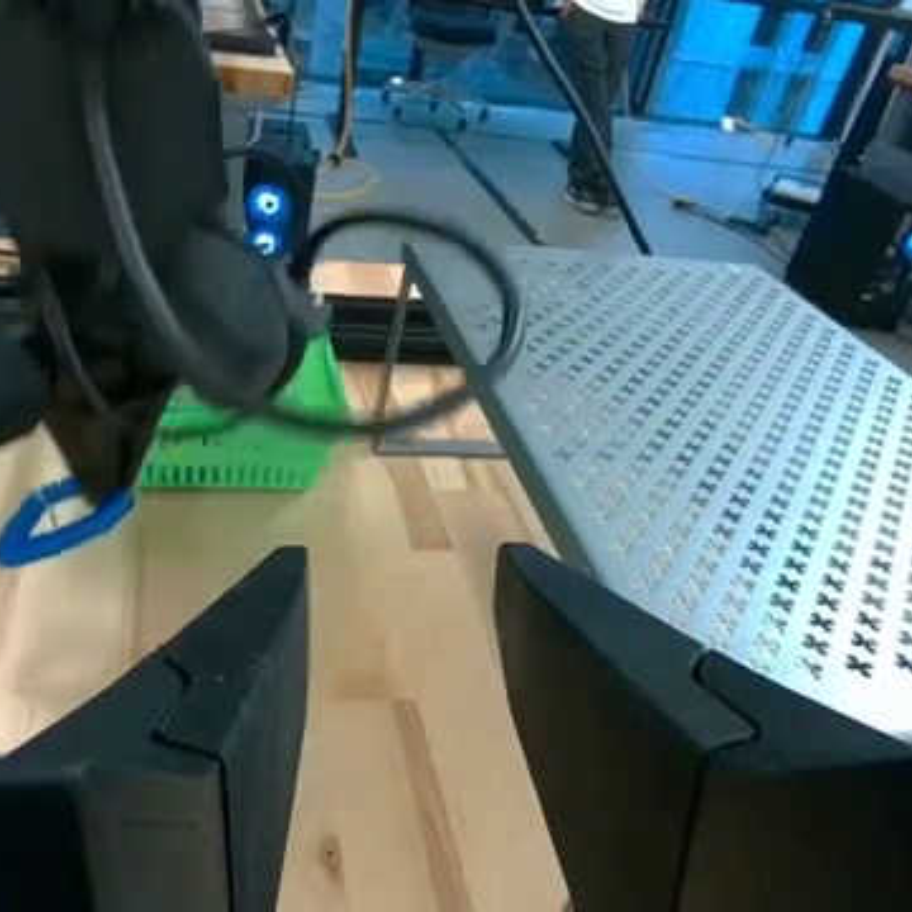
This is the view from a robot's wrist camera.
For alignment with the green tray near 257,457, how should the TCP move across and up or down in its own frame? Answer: left by 2.2 inches, down by 4.0 inches
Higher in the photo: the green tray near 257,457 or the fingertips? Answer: the green tray near 257,457
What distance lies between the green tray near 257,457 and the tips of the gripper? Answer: 13.6 inches
